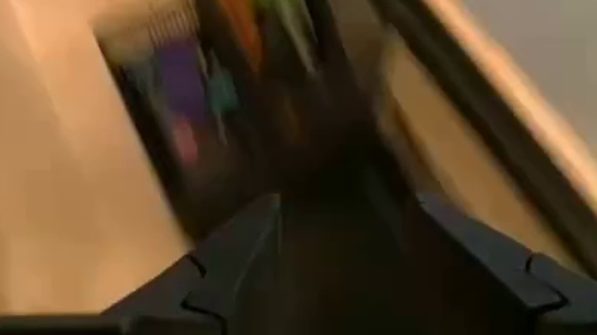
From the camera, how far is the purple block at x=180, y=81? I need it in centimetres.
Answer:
27.3 centimetres
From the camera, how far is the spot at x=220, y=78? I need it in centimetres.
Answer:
27.3 centimetres
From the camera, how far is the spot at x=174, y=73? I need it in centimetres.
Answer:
27.5 centimetres
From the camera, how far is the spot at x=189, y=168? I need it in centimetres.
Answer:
25.6 centimetres
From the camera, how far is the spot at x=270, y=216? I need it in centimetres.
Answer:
9.1 centimetres
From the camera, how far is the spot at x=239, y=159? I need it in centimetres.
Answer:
25.8 centimetres
